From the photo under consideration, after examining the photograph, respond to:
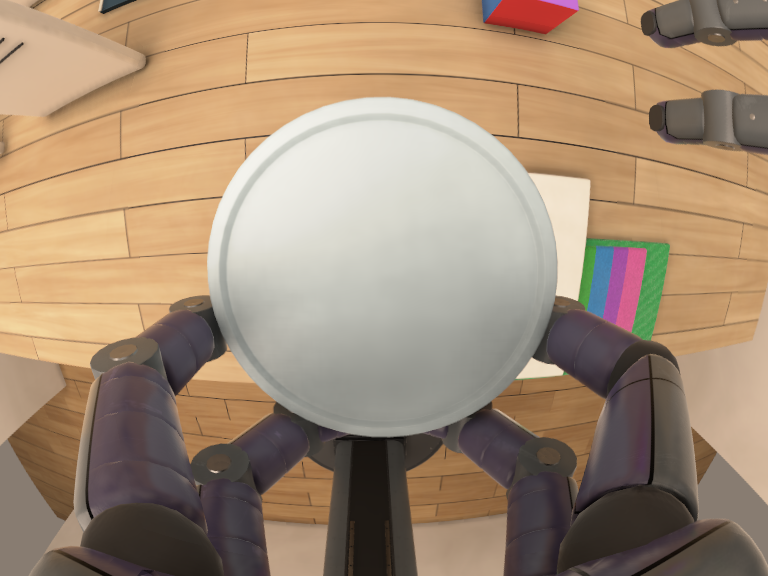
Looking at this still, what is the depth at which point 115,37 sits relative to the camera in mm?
360

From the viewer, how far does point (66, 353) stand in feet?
1.720

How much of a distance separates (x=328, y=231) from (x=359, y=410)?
6.4 cm

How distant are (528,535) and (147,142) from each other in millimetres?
599

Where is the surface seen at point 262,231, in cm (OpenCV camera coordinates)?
(-3.7, -1.7, 10.4)

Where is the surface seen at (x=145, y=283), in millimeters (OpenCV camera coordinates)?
(-387, -7, 488)

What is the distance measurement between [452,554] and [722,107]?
2.060 meters

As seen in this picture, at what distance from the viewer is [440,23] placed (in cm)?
39.2

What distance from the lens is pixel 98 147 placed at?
416 mm

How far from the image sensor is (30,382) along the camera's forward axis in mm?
1125

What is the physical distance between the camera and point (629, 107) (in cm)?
42.5

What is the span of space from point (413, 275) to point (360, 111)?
0.051 m

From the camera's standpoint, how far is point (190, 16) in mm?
366

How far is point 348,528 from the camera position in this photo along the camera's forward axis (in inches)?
31.53

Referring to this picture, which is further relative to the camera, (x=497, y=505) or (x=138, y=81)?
(x=497, y=505)

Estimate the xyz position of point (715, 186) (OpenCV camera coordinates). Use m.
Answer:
(0.650, -0.199, 0.462)

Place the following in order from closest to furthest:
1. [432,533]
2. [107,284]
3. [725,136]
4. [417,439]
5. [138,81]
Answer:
[725,136] < [138,81] < [107,284] < [417,439] < [432,533]

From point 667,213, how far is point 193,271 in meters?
0.795

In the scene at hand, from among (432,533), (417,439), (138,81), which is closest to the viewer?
(138,81)

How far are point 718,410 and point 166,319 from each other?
1.781 metres

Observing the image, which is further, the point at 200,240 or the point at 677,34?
the point at 200,240

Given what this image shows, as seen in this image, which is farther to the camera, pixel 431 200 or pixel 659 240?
pixel 659 240

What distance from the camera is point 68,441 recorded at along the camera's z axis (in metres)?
1.540
